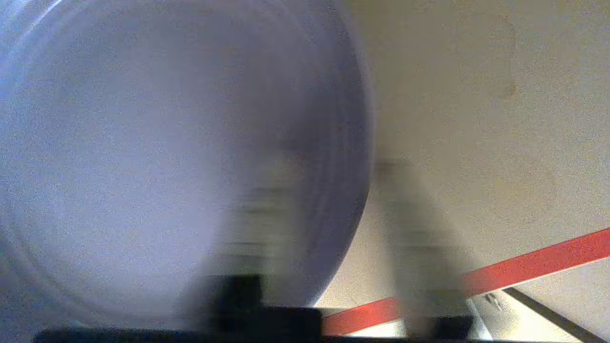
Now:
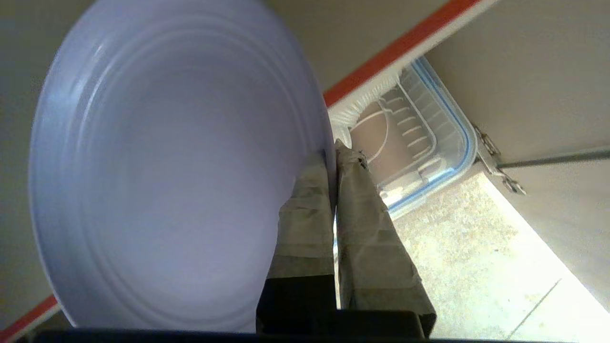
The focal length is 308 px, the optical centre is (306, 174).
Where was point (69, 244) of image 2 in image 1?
out of view
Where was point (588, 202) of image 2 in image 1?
out of view
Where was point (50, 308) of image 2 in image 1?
out of view
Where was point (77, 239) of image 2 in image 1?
out of view
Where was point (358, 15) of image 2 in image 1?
[460, 187]
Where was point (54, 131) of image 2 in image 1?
out of view
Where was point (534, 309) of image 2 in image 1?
out of view
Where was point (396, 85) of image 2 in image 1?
hidden
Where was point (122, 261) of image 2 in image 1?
out of view
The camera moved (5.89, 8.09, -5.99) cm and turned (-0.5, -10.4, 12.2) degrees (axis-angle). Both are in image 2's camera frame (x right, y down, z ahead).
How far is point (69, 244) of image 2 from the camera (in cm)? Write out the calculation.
Match in image 1: out of view, so can't triangulate
Depth ≈ 19.5 cm
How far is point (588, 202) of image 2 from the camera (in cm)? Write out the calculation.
Match in image 1: out of view, so can't triangulate
Depth ≈ 25.8 cm
